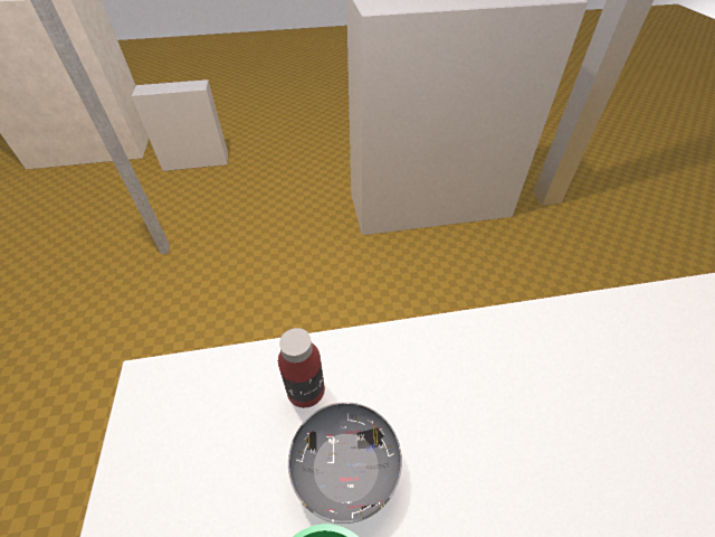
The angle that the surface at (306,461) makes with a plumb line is 49 deg.
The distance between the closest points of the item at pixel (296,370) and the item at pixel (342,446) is 2.0 centimeters.
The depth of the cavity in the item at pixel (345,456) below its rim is 2.9 centimeters.
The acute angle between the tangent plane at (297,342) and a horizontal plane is 0 deg.
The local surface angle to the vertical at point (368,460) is 90 deg.
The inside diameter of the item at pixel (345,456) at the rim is 10.2 centimeters.
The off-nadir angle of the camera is 43 deg.
